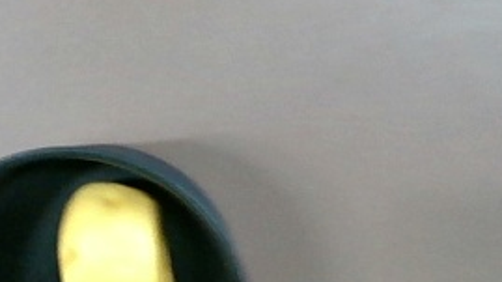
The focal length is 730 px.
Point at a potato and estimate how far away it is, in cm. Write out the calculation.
Location: (114, 254)
Edges: (62, 281), (171, 264)
Apparent size = √((171 − 62)² + (281 − 264)²) = 110 px
Actual size ≈ 5.7 cm
Distance from the camera = focal length × actual size / apparent size = 730 × 5.7 / 110 = 37.8 cm
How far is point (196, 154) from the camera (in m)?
0.419
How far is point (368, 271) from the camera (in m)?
0.417
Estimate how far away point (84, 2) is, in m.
0.421
